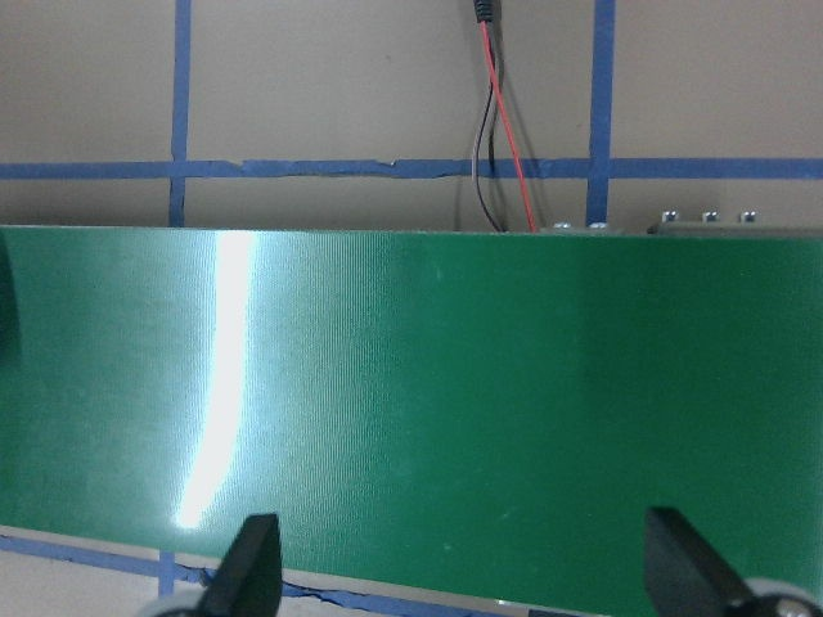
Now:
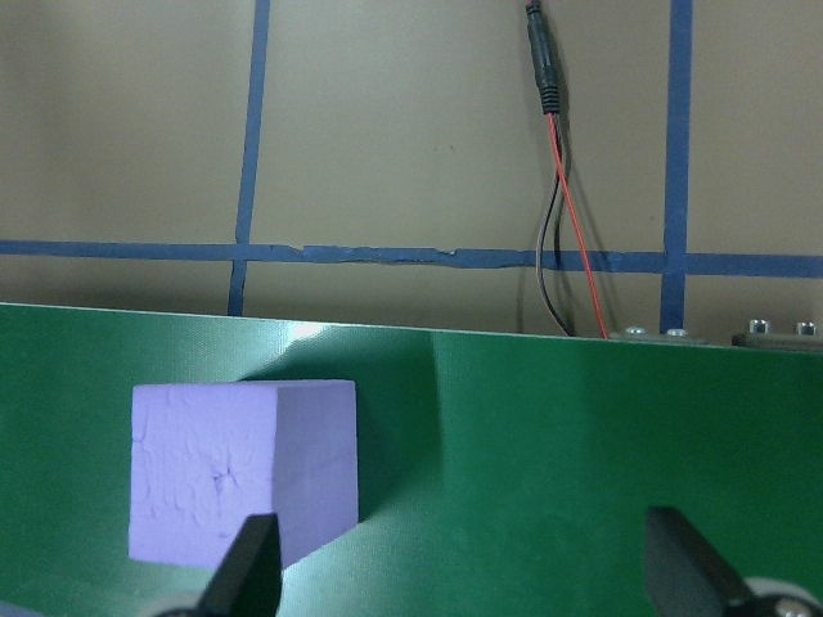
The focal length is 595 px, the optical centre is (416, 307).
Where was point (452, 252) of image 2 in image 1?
[391, 163]
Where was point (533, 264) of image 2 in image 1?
[468, 172]
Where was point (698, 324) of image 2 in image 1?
[620, 223]
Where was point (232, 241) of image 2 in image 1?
[168, 158]
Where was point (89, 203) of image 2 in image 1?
[13, 122]
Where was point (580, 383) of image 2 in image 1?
[510, 274]
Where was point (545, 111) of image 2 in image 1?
[479, 19]
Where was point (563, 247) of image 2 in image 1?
[497, 155]
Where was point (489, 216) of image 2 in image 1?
[426, 126]
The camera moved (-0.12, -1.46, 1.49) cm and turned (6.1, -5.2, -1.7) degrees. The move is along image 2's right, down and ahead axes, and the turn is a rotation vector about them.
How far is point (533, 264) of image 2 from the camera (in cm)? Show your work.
Match in image 1: (468, 172)
Lens distortion: small
Corrected for the turn = (468, 172) rotated by (-6.1, 5.2, 1.7) degrees = (525, 238)
Parallax in y = 238 - 264 = -26 px
Pixels from centre = 238 - 307 = -69 px
Depth = (focal length * move down - pixels from centre * move ahead) / parallax = (595 * (-1.46) - (-69) * 1.49) / (-26) = (-868.7 - (-102.81)) / (-26) = -765.89 / (-26) = 29.5 cm
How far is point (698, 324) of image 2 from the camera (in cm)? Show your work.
Match in image 1: (620, 223)
Lens distortion: small
Corrected for the turn = (620, 223) rotated by (-6.1, 5.2, 1.7) degrees = (682, 292)
Parallax in y = 292 - 324 = -32 px
Pixels from centre = 292 - 307 = -15 px
Depth = (focal length * move down - pixels from centre * move ahead) / parallax = (595 * (-1.46) - (-15) * 1.49) / (-32) = (-868.7 - (-22.35)) / (-32) = -846.35 / (-32) = 26.4 cm
